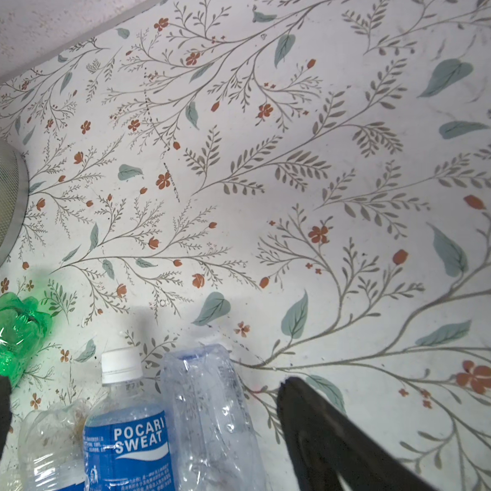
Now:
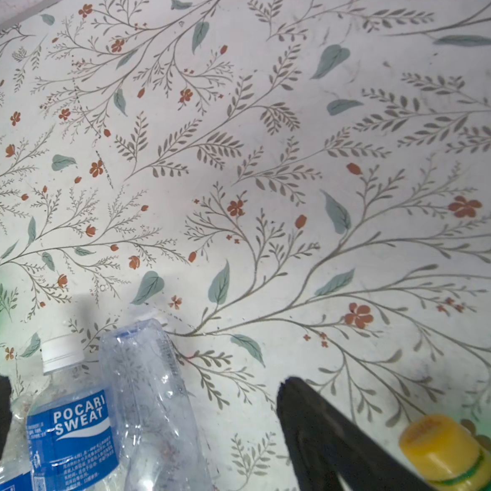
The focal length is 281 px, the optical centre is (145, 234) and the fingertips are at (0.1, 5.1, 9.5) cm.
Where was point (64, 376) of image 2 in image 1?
[121, 390]
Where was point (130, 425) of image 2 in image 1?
[195, 458]
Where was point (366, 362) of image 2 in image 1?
[486, 436]
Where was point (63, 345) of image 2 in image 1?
[124, 359]
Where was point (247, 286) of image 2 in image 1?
[329, 323]
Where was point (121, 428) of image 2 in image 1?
[184, 459]
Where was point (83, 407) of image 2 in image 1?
[143, 428]
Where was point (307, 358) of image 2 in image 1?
[403, 416]
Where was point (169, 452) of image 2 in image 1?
out of view
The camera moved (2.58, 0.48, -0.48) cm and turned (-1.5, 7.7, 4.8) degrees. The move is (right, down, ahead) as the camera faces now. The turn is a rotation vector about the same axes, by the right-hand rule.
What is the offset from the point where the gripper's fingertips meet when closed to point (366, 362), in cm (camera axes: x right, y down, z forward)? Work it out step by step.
Same point in image 1: (486, 436)
Lens distortion: small
Without the rotation = (486, 436) rotated by (1.5, -7.7, -4.8) degrees = (413, 376)
Shift in x = 413 - 366 = 47 px
Pixels from centre = 413 - 145 = 268 px
Depth = (focal length * move right - pixels from centre * move ahead) / shift = (281 * 2.58 - 268 * (-0.48)) / 47 = (724.98 - (-128.64)) / 47 = 853.62 / 47 = 18.2 cm
Right of the camera ~ 14.3 cm
Down from the camera ~ 7.7 cm
Offset = (right, down, depth) - fingertips = (14.3, 7.7, 18.2) - (0.1, 5.1, 9.5) = (14.2, 2.6, 8.7) cm
Between the fingers? no
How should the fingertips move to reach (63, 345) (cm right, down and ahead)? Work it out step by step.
Same point in image 1: (124, 359)
Lens distortion: small
Without the rotation = (124, 359) rotated by (1.5, -7.7, -4.8) degrees = (96, 355)
Shift in x = 96 - 63 = 33 px
Pixels from centre = 96 - 145 = -49 px
Depth = (focal length * move right - pixels from centre * move ahead) / shift = (281 * 2.58 - (-49) * (-0.48)) / 33 = (724.98 - 23.52) / 33 = 701.46 / 33 = 21.3 cm
Right of the camera ~ -6.2 cm
Down from the camera ~ 7.9 cm
Offset = (right, down, depth) - fingertips = (-6.2, 7.9, 21.3) - (0.1, 5.1, 9.5) = (-6.3, 2.8, 11.8) cm
Between the fingers? no
